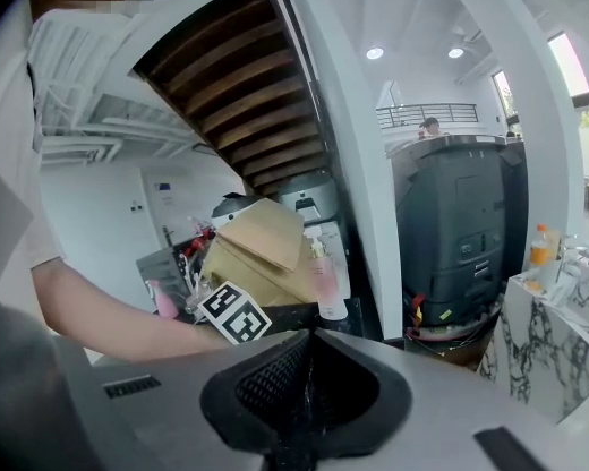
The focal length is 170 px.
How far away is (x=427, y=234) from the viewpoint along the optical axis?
0.65 metres

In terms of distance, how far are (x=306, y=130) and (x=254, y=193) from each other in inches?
51.02

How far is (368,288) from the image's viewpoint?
1325 mm

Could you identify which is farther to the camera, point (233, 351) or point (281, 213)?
point (281, 213)

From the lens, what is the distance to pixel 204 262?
0.60m

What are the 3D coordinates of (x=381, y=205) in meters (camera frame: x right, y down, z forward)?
(0.329, -0.118, 0.596)

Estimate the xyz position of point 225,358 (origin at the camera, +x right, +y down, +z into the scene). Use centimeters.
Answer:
(-3.2, 5.4, 6.4)

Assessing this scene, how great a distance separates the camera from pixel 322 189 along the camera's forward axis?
57.43 inches

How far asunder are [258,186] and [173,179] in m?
1.55

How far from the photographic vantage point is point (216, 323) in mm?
204

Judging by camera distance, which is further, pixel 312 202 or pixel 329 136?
pixel 329 136

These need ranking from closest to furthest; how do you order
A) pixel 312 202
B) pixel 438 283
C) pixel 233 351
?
pixel 233 351, pixel 438 283, pixel 312 202

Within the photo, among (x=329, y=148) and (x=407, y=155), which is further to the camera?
(x=329, y=148)

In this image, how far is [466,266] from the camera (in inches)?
22.03

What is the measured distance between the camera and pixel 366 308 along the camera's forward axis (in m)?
1.12

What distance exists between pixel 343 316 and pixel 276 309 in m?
0.25

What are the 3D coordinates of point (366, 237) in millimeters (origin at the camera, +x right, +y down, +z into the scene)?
(446, 9, 1000)

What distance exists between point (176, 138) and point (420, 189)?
3.10 metres

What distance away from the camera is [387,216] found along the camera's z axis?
597 mm

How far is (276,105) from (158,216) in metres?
2.31

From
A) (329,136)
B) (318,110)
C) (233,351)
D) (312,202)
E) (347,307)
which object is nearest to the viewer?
(233,351)

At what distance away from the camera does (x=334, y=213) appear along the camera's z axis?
148.5 centimetres

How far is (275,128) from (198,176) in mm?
2150
